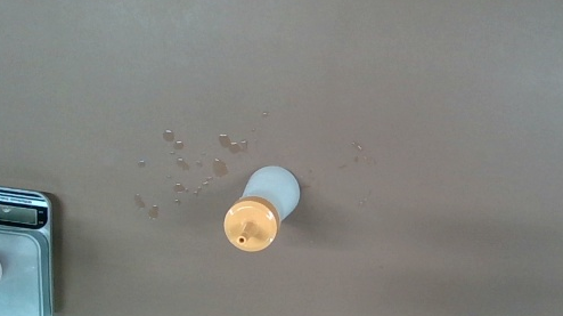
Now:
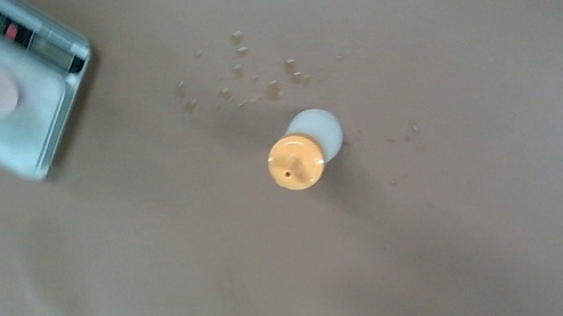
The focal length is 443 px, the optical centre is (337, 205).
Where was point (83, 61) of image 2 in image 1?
[46, 211]
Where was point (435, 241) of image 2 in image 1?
[424, 240]
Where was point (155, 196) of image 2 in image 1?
[156, 304]
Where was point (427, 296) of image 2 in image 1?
[441, 294]
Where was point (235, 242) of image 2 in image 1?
out of view
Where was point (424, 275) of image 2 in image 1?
[429, 276]
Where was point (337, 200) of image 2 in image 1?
[318, 240]
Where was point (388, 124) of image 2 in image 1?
[333, 154]
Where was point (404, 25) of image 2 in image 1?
[308, 62]
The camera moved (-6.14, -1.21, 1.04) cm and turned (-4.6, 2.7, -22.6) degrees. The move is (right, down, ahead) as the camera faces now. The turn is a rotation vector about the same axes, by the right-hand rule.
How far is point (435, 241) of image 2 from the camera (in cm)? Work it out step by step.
Match in image 1: (424, 240)
Lens distortion: small
Corrected for the turn = (424, 240) rotated by (4.6, -2.7, 22.6) degrees = (390, 231)
Shift in x = 390 − 435 = -45 px
Pixels from centre = 390 − 337 = 53 px
Depth = (focal length × move right − pixels from centre × move ahead) / shift = (443 × (-6.14) − 53 × 1.04) / (-45) = (-2720.02 − 55.12) / (-45) = -2775.14 / (-45) = 61.7 cm
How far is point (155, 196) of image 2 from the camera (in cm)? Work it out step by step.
Match in image 1: (156, 304)
Lens distortion: small
Corrected for the turn = (156, 304) rotated by (4.6, -2.7, 22.6) degrees = (115, 188)
Shift in x = 115 − 155 = -40 px
Pixels from centre = 115 − 337 = -222 px
Depth = (focal length × move right − pixels from centre × move ahead) / shift = (443 × (-6.14) − (-222) × 1.04) / (-40) = (-2720.02 − (-230.88)) / (-40) = -2489.14 / (-40) = 62.2 cm
